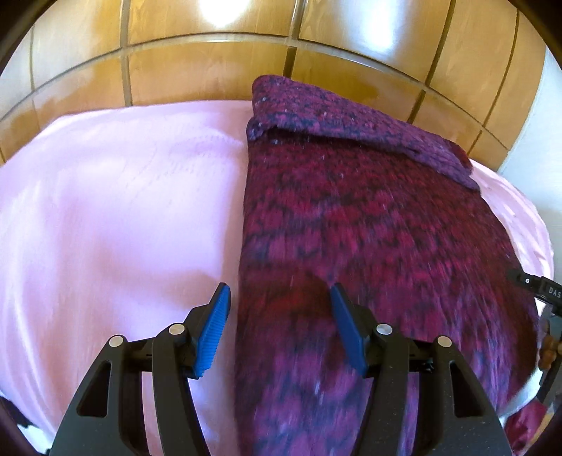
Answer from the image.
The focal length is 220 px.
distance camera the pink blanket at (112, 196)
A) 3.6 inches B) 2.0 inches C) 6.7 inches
C
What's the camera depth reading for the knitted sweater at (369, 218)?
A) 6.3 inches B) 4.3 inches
A
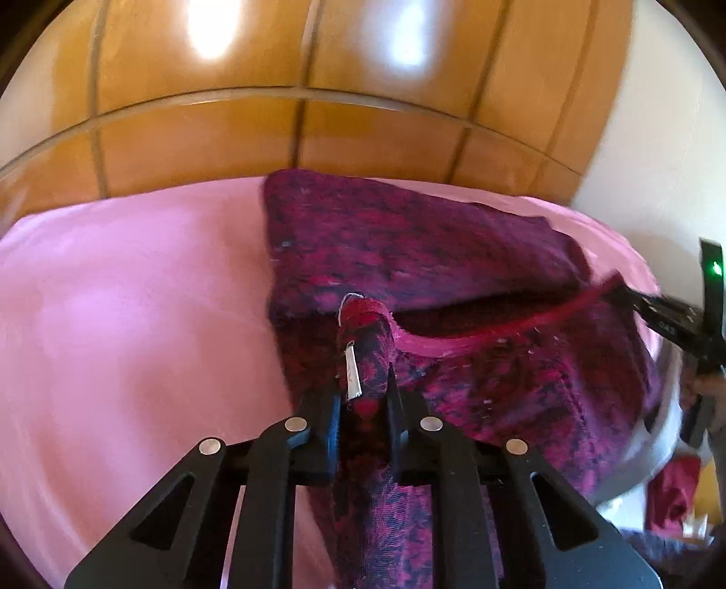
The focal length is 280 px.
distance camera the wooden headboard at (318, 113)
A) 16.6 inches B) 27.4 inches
A
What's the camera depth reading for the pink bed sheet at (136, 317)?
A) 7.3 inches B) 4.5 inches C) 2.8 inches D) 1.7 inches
A
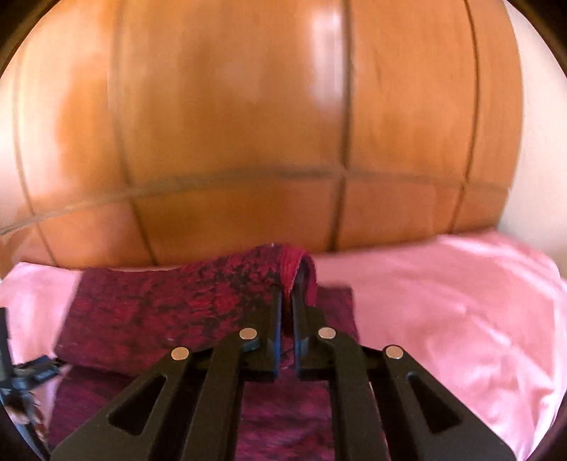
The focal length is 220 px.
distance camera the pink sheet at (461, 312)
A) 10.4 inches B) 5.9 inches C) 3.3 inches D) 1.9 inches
A
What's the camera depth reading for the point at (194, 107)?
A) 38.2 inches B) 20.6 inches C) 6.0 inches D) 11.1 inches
D
